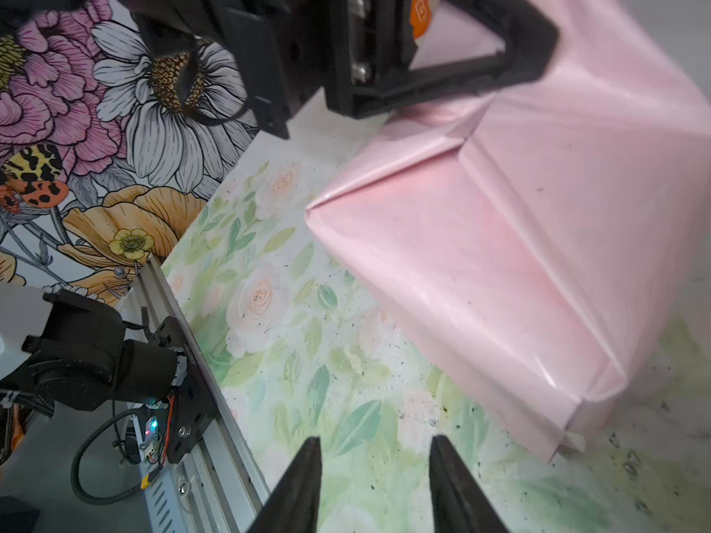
The surface at x=327, y=357 is at a depth of 11.0 inches.
The estimated distance from the surface at x=90, y=141 to the surface at x=664, y=205 is 26.8 inches.
The nearer to the camera, of the surface at x=90, y=141 and the surface at x=664, y=205, is the surface at x=664, y=205.
From where the picture was taken, the surface at x=607, y=377 is about 2.4 inches away.
